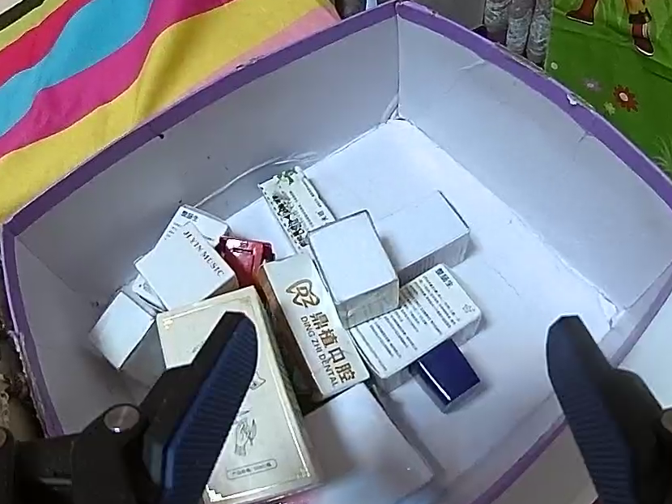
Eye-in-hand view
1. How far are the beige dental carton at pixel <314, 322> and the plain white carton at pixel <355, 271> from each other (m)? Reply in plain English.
distance from the beige dental carton at pixel <314, 322> to the plain white carton at pixel <355, 271> is roughly 0.04 metres
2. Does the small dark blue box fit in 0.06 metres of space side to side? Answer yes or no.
yes
